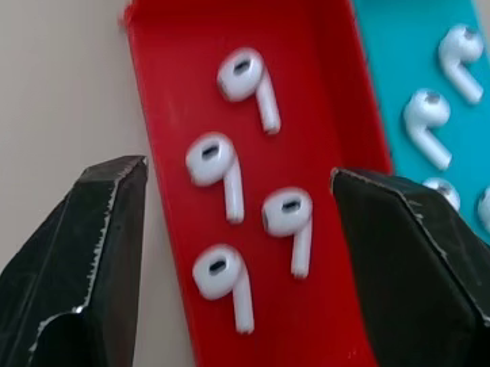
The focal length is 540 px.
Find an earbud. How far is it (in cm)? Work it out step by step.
Location: (242, 76)
Opposite edges: (232, 101), (271, 85)
Apparent size = √((271 - 232)² + (101 - 85)²) = 42 px
Real size ≈ 1.5 cm
Depth = focal length × real size / apparent size = 540 × 1.5 / 42 = 19.3 cm
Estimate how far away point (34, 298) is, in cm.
6.1
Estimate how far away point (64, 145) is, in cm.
18.6
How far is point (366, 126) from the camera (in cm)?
18.1
